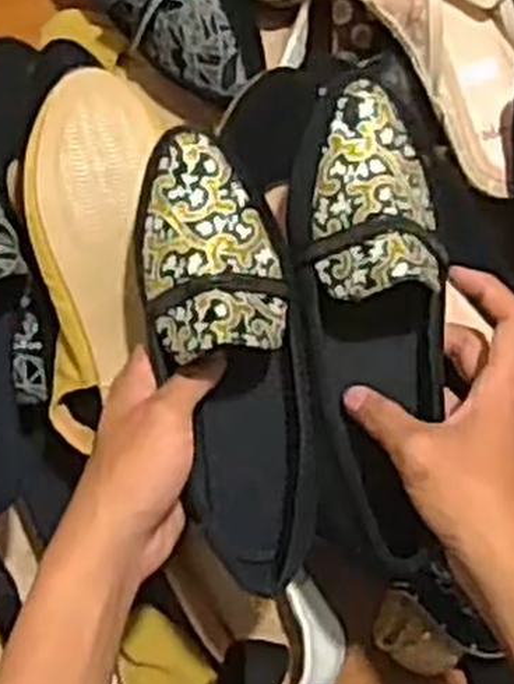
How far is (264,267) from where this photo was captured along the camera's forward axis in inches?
21.24

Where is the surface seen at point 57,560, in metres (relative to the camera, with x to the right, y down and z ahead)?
(-0.092, 0.101, 0.496)

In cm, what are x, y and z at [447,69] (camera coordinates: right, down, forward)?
(12.0, -17.1, 65.3)

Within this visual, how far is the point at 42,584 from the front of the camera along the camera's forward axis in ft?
1.61

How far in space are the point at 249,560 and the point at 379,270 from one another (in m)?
0.17

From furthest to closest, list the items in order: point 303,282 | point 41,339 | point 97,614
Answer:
point 41,339, point 303,282, point 97,614

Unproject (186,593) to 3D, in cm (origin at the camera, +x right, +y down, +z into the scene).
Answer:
(-4.5, 16.2, 68.8)

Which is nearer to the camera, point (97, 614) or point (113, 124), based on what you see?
point (97, 614)

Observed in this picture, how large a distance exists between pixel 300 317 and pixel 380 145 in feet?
0.33

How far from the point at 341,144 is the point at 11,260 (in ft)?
0.68

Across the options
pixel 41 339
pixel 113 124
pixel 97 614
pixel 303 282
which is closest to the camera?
pixel 97 614

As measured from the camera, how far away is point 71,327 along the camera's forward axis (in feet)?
2.00

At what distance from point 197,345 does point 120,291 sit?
11.2cm

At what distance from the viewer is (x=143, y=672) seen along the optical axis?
0.69 meters

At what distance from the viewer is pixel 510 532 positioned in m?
0.50

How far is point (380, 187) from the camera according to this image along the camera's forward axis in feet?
1.77

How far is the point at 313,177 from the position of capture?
55.2cm

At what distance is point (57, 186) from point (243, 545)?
0.740ft

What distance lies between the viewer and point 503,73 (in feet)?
2.13

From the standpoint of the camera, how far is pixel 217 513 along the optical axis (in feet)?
1.89

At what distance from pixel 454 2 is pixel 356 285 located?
240mm

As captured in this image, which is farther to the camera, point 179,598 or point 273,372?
point 179,598
